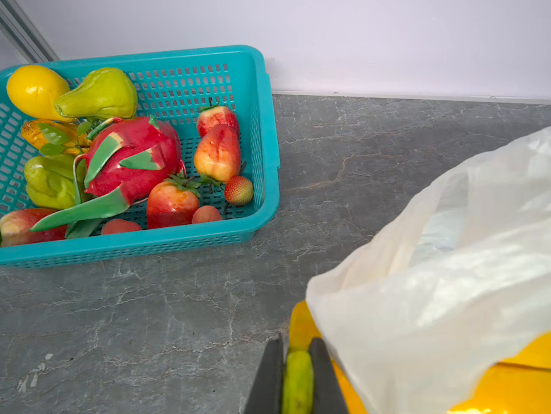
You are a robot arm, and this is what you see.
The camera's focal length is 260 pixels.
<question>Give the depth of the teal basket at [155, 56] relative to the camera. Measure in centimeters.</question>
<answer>35.5cm or so.</answer>
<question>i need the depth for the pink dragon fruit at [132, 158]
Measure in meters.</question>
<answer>I'd estimate 0.294m.</answer>
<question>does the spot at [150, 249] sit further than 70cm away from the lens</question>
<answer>no</answer>
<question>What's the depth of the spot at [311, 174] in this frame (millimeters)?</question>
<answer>Depth: 382mm.</answer>
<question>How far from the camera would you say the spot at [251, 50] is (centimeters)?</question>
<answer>It's about 35.1cm away.</answer>
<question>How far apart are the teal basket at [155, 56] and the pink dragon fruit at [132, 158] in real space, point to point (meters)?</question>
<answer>~0.151m</answer>
